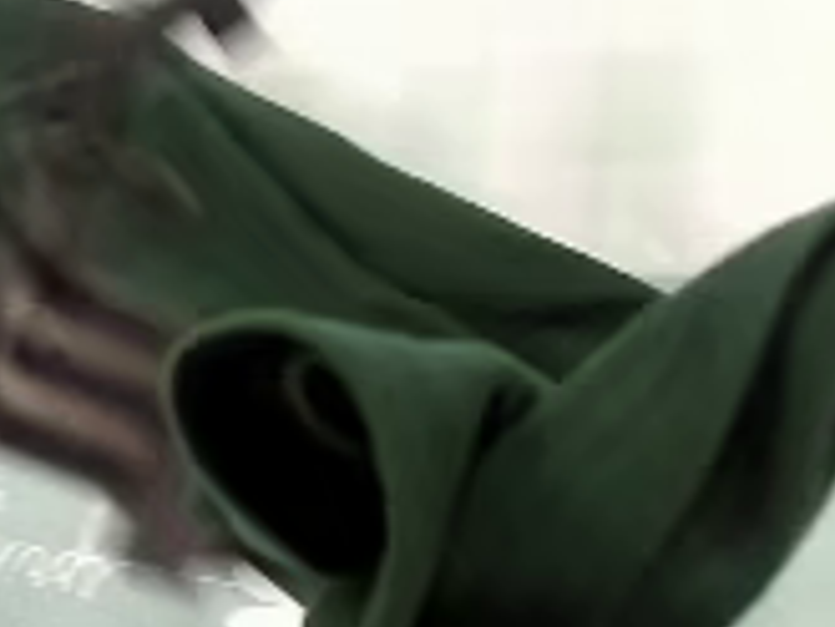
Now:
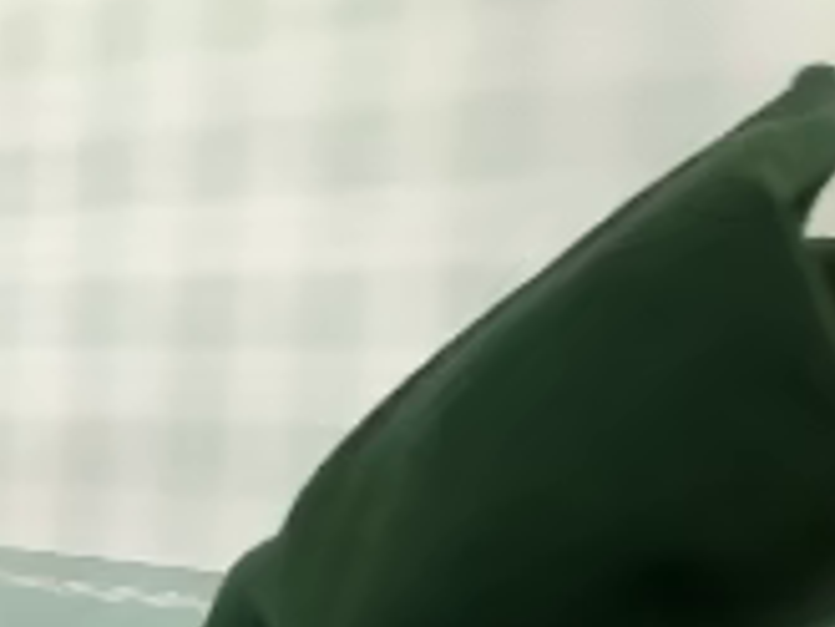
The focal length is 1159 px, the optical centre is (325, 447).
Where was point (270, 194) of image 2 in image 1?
out of view
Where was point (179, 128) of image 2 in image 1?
out of view
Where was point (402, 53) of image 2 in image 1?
out of view
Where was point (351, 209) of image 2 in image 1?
out of view
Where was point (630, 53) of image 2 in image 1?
out of view
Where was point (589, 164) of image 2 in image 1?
out of view
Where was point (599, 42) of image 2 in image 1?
out of view
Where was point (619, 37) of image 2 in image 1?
out of view
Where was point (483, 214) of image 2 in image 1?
out of view
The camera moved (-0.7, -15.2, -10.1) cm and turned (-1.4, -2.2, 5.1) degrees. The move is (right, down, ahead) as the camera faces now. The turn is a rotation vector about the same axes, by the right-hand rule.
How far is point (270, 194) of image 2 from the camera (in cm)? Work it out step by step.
In image 1: out of view, so can't triangulate
Depth: about 58.3 cm
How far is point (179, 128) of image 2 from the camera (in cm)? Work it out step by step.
In image 1: out of view, so can't triangulate
Depth: about 61.1 cm
